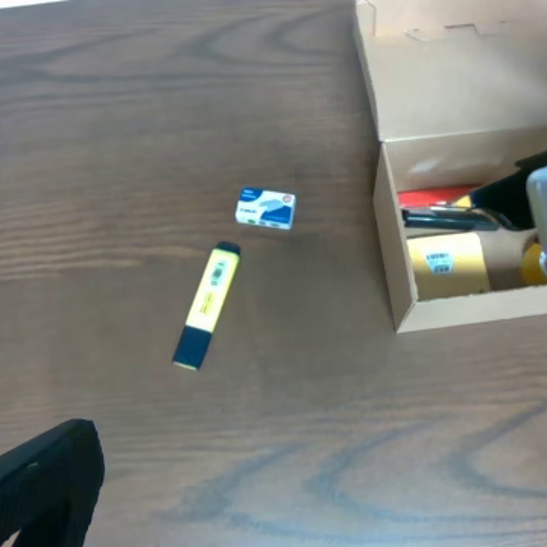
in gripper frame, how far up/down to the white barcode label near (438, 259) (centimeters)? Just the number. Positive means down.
11.2
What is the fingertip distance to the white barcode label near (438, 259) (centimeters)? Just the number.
36.7
